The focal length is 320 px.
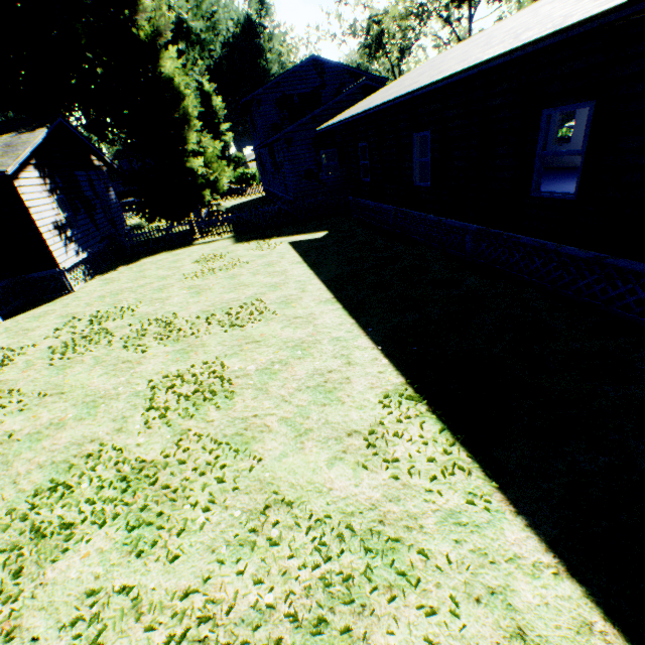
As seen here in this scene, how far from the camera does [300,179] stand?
65.7ft

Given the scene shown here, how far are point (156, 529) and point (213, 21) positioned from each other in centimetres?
3598

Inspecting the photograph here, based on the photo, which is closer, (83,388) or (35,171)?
(83,388)

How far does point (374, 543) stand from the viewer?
3221 mm

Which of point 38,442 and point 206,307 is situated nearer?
point 38,442

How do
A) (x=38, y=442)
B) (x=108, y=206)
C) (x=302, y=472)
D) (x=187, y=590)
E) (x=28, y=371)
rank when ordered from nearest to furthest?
(x=187, y=590)
(x=302, y=472)
(x=38, y=442)
(x=28, y=371)
(x=108, y=206)

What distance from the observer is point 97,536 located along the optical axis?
3.73m

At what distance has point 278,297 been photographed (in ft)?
30.6

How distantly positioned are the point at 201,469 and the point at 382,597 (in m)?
2.68

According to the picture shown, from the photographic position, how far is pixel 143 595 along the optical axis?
3127mm

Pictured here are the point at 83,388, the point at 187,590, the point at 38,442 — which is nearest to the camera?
the point at 187,590

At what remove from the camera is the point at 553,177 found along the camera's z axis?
14000 mm

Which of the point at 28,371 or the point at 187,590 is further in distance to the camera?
the point at 28,371

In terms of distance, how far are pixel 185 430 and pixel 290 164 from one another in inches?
723

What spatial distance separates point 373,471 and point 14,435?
6.17 metres

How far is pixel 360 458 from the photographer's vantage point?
13.5 ft

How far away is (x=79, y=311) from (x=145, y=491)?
367 inches

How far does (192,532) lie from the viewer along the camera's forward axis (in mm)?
3600

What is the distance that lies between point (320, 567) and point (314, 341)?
13.9ft

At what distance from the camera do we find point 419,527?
3.29 meters

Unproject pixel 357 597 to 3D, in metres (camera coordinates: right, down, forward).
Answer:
(0.31, 2.44, 2.86)

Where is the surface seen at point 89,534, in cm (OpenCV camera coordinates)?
(-272, 248, 376)

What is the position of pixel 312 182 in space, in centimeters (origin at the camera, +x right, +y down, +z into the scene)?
(-60, -878, 2028)
